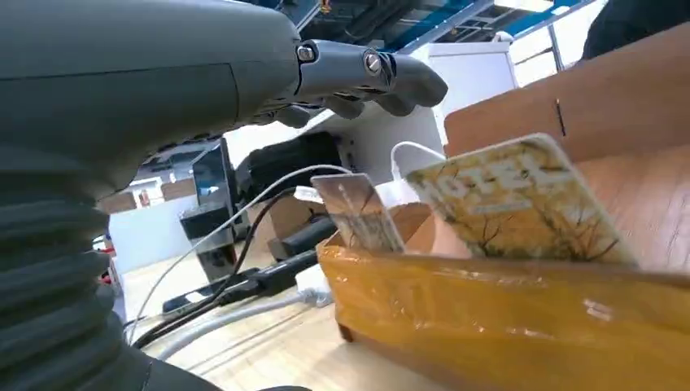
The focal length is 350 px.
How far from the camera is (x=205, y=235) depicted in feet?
2.09

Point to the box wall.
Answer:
[504, 318]

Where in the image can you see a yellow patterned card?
(521, 203)

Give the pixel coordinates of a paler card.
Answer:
[358, 213]
